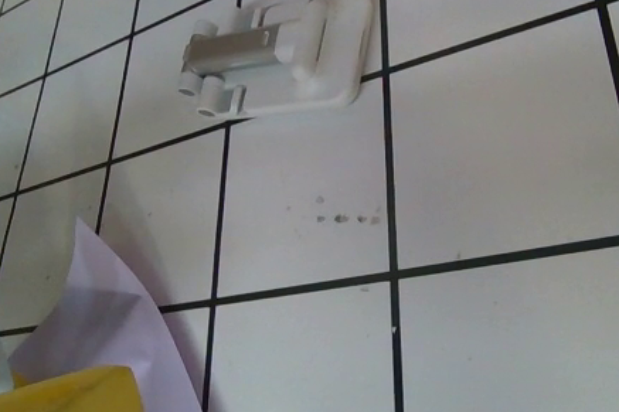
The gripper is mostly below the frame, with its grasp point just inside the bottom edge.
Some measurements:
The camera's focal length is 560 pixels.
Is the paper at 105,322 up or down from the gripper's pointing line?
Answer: Down.
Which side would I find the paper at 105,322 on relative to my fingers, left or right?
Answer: Left.
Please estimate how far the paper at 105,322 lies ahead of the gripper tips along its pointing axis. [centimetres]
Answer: ~17.4 centimetres.
